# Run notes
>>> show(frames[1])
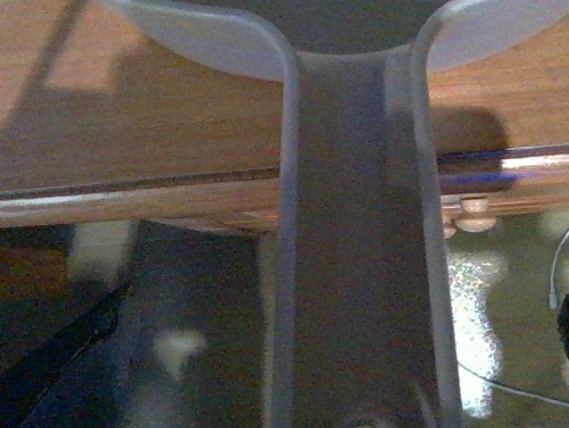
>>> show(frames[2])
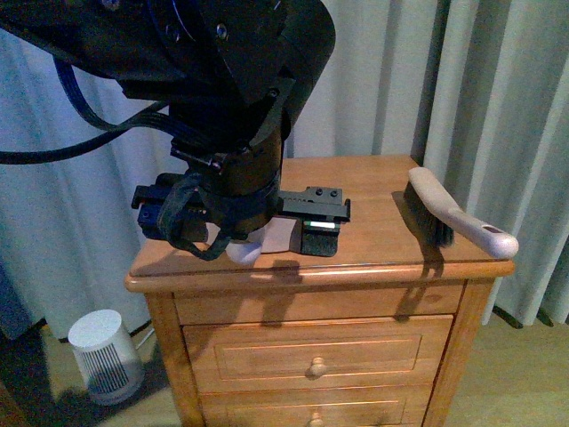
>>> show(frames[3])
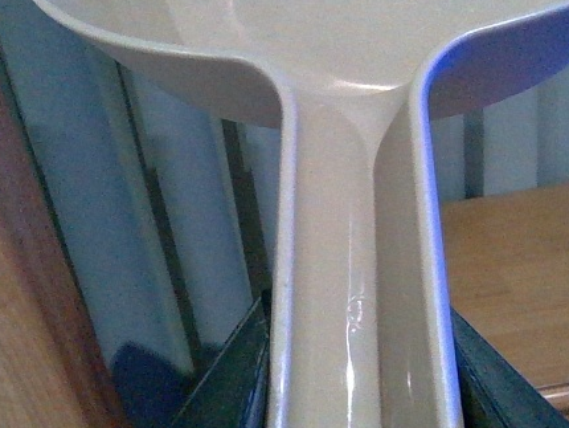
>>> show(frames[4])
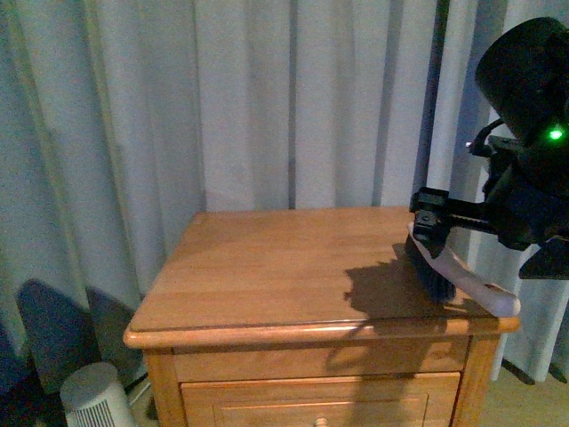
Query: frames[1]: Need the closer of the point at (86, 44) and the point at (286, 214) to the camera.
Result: the point at (286, 214)
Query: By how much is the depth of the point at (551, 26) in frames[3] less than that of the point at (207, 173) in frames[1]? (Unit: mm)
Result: 83 mm
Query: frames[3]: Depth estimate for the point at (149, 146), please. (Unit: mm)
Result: 757 mm
